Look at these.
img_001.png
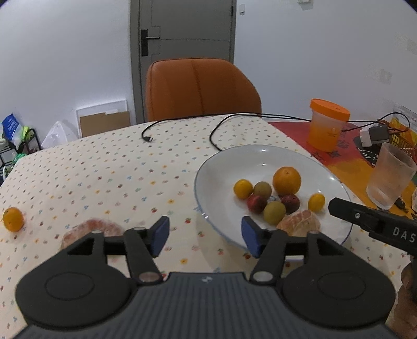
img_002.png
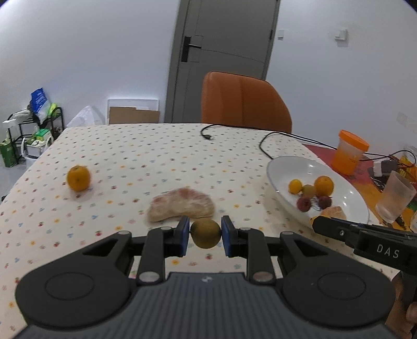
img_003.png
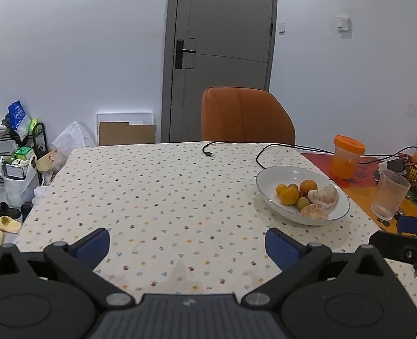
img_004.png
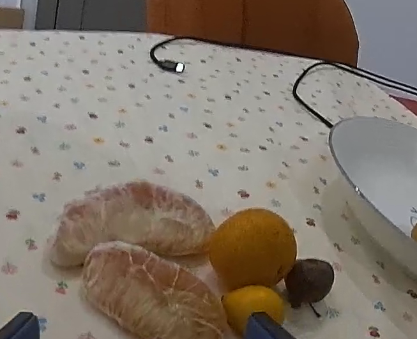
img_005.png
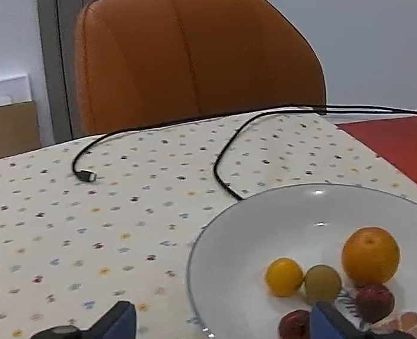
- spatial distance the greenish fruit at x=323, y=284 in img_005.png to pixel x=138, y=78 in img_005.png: 450mm
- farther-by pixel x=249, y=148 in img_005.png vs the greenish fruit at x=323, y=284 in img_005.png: 221mm
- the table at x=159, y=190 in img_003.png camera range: 473mm
